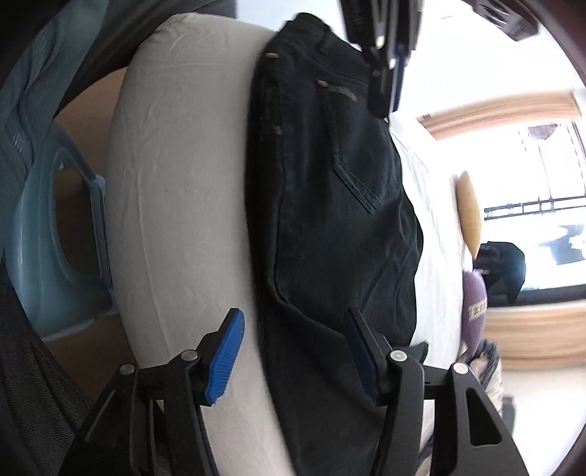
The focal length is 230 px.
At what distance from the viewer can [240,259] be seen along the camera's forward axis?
5.95 inches

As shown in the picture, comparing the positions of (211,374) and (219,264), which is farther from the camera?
(219,264)

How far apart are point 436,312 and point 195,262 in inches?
21.80

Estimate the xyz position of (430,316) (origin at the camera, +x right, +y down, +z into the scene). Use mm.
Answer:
(315, 143, 432)

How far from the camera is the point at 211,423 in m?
0.125

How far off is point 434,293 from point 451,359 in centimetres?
56.1

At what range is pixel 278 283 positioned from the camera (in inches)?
6.25

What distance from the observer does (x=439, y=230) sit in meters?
0.501

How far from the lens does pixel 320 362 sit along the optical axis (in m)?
0.181

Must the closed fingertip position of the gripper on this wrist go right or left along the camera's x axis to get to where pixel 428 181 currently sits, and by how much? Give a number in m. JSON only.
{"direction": "right", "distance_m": 0.338}

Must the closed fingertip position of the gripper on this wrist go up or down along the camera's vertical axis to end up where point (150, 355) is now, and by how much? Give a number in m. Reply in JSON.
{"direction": "down", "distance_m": 0.025}

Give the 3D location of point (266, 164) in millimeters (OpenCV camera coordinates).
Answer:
(-19, -65, 155)

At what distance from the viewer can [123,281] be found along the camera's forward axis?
102 mm

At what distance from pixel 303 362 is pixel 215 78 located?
0.249m

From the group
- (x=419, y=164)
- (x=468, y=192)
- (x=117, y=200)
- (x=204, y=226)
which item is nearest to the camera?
(x=117, y=200)

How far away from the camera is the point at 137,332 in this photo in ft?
0.343

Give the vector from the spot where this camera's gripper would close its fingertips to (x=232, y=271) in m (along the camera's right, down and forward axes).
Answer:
(-0.041, -0.024, 0.018)

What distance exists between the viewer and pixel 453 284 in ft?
2.097

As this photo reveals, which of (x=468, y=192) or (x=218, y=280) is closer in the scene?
(x=218, y=280)

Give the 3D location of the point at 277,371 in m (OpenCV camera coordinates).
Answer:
(-0.012, 0.091, 0.158)

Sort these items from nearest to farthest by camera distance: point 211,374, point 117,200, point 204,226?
point 211,374, point 117,200, point 204,226

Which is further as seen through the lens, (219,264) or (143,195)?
(219,264)

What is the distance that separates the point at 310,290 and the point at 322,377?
8.3 cm

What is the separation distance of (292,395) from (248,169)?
0.186m

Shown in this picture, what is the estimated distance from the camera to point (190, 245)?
0.130m

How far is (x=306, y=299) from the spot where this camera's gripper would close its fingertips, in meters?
0.049

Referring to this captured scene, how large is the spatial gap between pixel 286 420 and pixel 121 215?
0.666 feet
